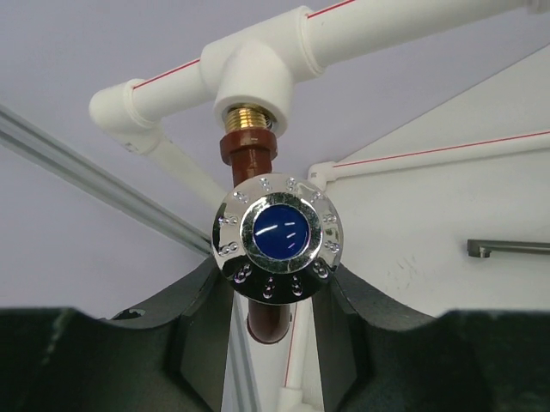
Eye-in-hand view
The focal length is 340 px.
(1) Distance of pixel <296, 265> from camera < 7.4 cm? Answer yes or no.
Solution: no
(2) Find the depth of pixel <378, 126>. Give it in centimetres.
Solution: It's about 57.3 cm away.
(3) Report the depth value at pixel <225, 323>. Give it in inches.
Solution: The depth is 4.5 in.
